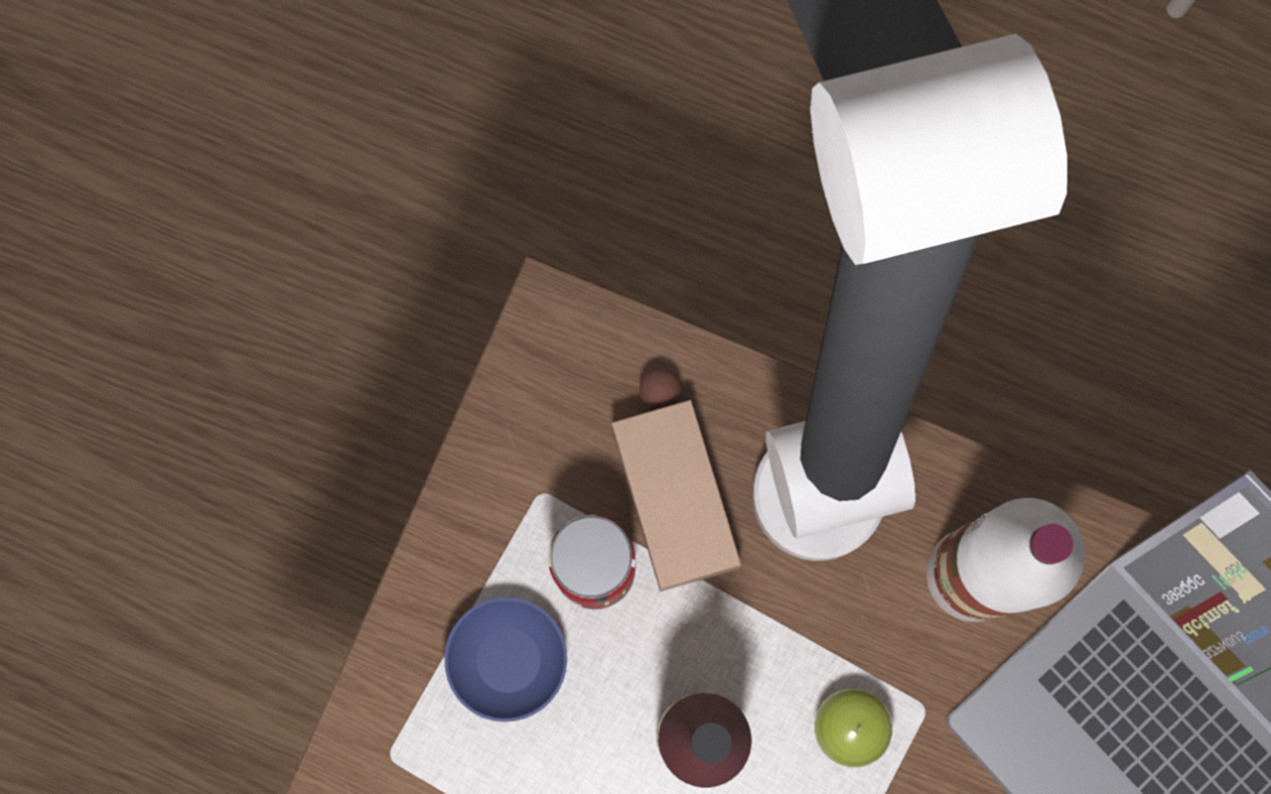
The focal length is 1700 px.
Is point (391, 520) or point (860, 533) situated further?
point (391, 520)

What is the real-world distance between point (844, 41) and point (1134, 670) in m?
0.89

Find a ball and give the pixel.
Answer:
(659, 388)

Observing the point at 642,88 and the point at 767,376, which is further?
the point at 642,88

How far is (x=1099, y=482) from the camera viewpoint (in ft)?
7.85

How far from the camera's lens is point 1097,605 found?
1.57 metres

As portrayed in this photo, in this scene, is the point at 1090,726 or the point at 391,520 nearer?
the point at 1090,726

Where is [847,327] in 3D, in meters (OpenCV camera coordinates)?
(0.129, -0.043, 1.031)

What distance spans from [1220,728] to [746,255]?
3.612 feet

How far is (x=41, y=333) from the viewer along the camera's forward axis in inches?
95.81

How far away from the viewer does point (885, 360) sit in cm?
104.7

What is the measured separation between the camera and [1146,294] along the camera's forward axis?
2443 millimetres

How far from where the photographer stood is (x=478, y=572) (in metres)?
1.59

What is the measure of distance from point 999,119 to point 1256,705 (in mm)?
933

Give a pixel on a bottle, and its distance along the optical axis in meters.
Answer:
[1007, 562], 1.328 meters

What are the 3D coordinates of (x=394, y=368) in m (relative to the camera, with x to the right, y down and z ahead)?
(-0.344, -0.040, 2.424)

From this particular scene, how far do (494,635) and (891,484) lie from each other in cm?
41.8

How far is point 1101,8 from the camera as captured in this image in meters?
2.52

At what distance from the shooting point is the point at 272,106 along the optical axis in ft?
8.19
